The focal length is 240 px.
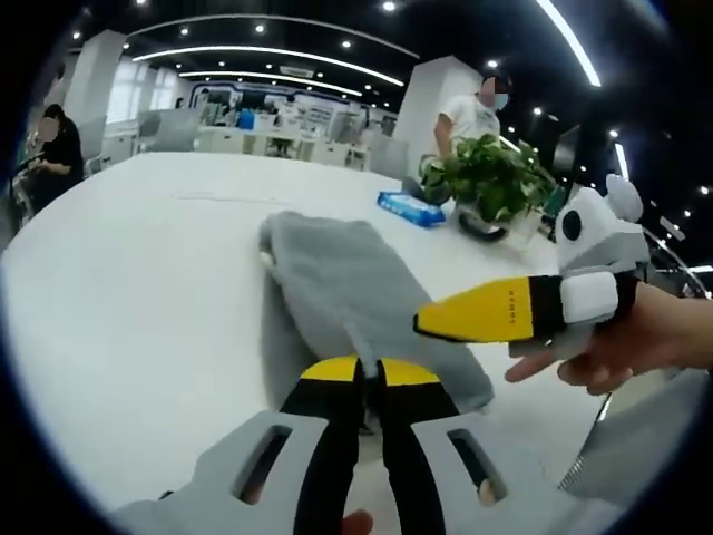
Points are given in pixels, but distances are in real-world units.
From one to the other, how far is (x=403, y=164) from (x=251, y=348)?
2.415 metres

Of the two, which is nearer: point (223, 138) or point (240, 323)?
point (240, 323)

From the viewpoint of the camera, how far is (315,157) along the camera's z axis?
97.98 inches

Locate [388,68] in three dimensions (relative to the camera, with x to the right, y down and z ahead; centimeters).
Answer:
(47.5, -405.6, 385.5)

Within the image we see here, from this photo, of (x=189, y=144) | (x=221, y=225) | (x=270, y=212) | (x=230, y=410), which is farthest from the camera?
(x=189, y=144)

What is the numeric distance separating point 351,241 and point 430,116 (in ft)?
11.556

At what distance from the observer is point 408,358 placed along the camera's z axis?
17.9cm

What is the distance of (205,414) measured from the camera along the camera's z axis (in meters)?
0.098

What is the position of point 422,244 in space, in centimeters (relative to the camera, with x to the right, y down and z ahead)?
(11.0, -2.6, 45.0)

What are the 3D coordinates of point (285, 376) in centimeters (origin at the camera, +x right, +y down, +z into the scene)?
(-5.7, 8.4, 14.7)

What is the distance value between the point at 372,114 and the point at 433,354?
5.940 meters

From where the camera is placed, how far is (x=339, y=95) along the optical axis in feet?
16.066

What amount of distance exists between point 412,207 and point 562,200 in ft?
5.303

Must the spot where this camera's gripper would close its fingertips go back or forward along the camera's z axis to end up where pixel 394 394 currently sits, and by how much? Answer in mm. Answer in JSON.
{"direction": "back", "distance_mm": 44}

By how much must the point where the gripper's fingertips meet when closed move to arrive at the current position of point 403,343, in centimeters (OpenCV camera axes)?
(3.5, 2.3, 6.7)

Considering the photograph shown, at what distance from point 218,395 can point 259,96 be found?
6.243 m

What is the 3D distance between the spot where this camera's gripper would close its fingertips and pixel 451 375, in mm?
100

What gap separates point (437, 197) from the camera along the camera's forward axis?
2.160 feet

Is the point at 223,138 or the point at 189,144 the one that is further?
the point at 223,138

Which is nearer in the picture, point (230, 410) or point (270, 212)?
point (230, 410)

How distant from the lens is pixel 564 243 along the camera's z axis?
0.131m

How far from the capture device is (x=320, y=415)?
6.6 centimetres

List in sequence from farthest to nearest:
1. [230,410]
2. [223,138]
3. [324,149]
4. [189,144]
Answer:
[324,149] > [223,138] > [189,144] > [230,410]

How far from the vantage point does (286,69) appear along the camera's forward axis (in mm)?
4197

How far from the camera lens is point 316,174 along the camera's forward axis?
78.8cm

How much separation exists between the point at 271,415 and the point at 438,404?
0.058 m

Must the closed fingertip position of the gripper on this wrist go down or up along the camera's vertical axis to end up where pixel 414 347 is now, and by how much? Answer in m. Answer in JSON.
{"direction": "down", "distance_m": 0.026}
